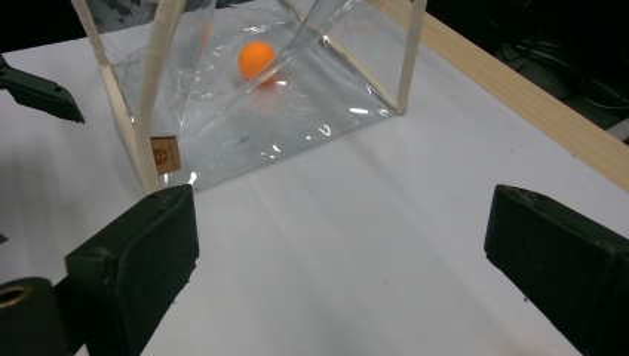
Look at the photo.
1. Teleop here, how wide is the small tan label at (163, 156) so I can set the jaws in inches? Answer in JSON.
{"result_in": 0.6}
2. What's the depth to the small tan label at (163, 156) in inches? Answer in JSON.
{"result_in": 9.1}
